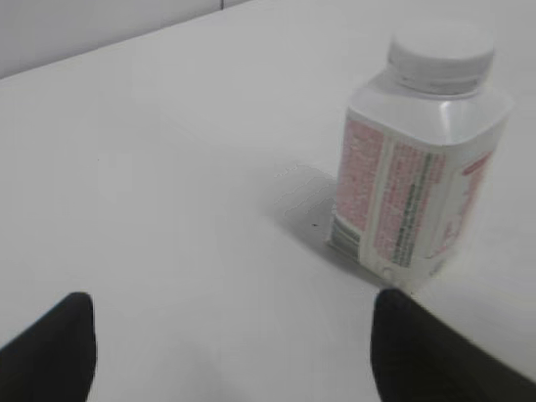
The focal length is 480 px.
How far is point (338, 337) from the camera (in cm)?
20.5
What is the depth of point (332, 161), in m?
0.33
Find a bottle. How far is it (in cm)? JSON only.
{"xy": [409, 196], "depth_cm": 20.2}
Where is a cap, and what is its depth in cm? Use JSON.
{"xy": [443, 54], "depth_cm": 18.2}
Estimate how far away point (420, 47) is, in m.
0.19
